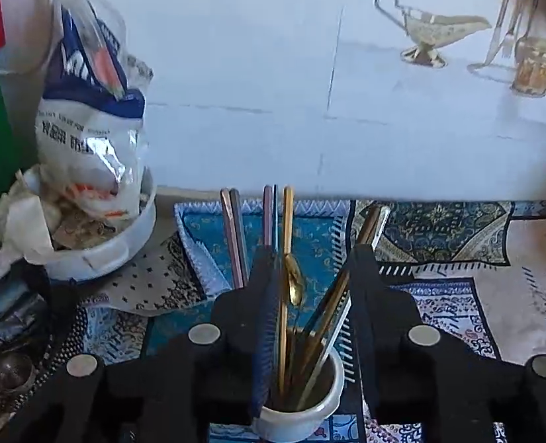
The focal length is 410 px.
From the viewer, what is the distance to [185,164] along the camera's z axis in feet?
1.71

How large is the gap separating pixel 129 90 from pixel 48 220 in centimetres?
20.4

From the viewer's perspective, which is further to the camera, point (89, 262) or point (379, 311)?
point (89, 262)

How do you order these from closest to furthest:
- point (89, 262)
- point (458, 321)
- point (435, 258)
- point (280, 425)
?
1. point (280, 425)
2. point (89, 262)
3. point (458, 321)
4. point (435, 258)

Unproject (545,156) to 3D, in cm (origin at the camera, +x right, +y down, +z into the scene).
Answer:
(37.0, -7.7, 46.1)

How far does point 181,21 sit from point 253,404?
410 millimetres

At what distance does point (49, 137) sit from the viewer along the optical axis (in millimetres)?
378

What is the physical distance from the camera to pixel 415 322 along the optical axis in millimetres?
85

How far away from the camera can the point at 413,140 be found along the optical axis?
46.7cm

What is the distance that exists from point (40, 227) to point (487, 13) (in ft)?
1.72

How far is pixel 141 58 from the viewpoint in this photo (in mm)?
421

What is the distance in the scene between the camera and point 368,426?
0.36m

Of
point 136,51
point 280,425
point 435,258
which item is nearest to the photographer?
point 280,425

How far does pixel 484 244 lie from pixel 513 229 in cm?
5.3

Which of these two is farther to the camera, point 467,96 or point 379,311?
point 467,96

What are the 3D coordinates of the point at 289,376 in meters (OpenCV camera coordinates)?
(0.012, 0.138, 0.342)

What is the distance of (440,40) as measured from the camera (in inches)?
14.81

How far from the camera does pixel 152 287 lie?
466 millimetres

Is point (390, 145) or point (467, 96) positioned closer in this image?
point (467, 96)

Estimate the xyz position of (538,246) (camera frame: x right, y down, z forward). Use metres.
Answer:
(0.398, 0.054, 0.525)

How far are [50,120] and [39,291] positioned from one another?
0.585 ft

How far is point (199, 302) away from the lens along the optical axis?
1.543 feet

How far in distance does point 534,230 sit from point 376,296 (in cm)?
56.6
